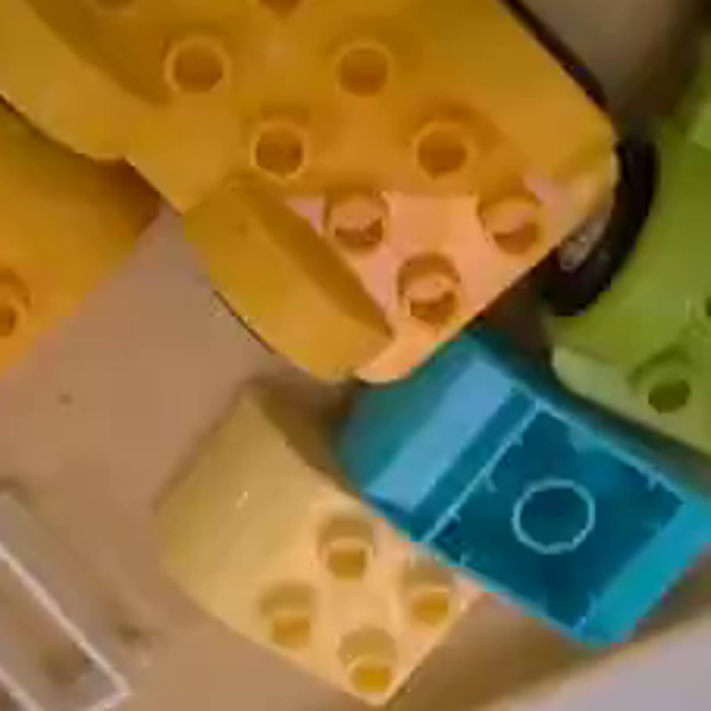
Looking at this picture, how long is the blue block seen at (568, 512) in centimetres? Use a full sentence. The object referred to as the blue block seen at (568, 512) is roughly 5.9 centimetres long.
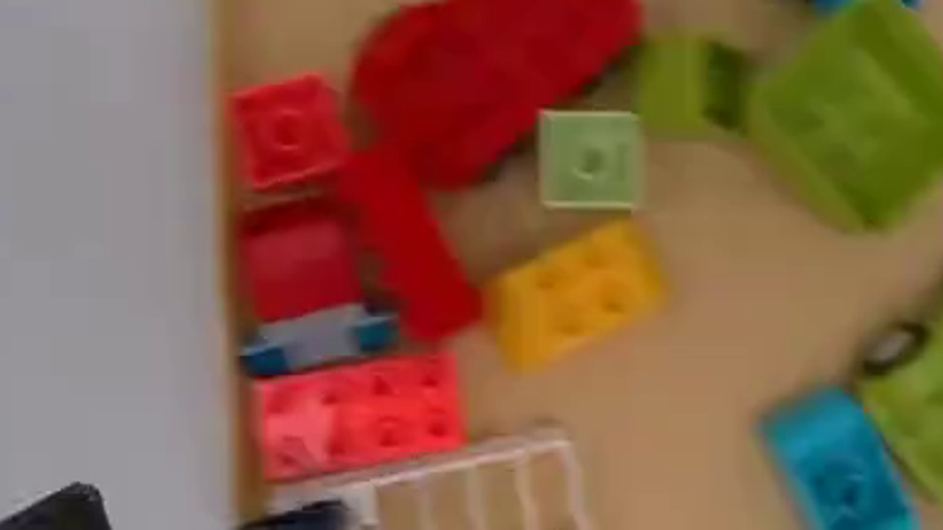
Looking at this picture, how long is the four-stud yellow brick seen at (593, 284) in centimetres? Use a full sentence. The object referred to as the four-stud yellow brick seen at (593, 284) is roughly 5.9 centimetres long.
